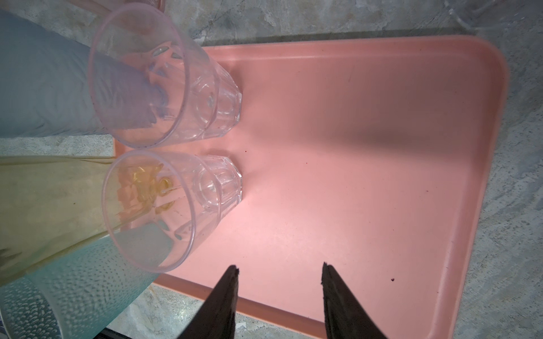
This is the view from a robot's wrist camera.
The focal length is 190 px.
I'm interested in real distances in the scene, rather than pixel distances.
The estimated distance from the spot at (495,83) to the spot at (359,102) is 9.2 centimetres.
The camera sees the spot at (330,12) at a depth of 17.1 centimetres.
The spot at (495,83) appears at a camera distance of 14.0 centimetres.
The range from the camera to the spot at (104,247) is 18.3 centimetres.
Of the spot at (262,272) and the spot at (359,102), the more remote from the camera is the spot at (262,272).
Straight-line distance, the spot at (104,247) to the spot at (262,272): 15.8 centimetres.
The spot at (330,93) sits 17.6 centimetres from the camera.
